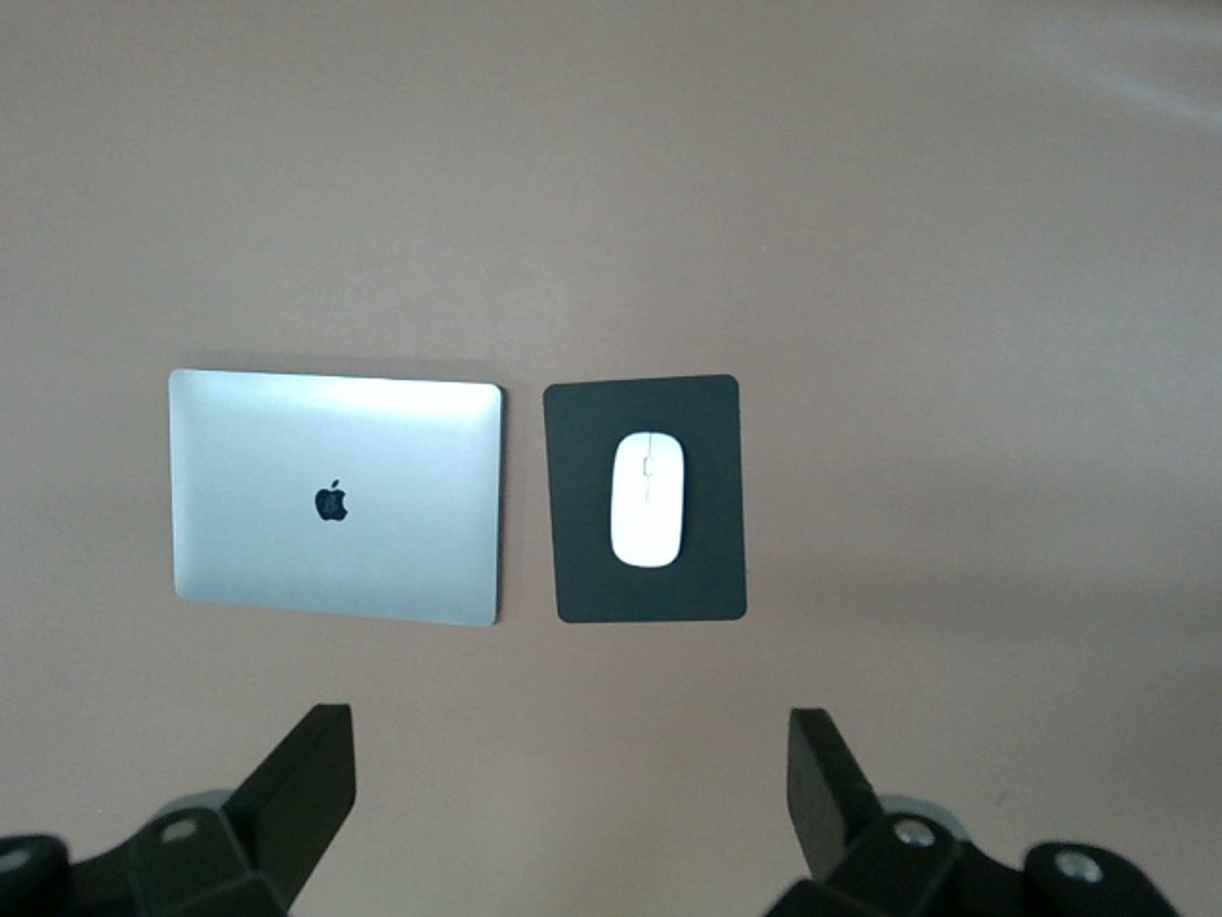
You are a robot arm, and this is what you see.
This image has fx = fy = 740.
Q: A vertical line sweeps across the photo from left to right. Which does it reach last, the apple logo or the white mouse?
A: The white mouse
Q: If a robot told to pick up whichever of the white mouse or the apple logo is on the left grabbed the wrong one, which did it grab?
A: The white mouse
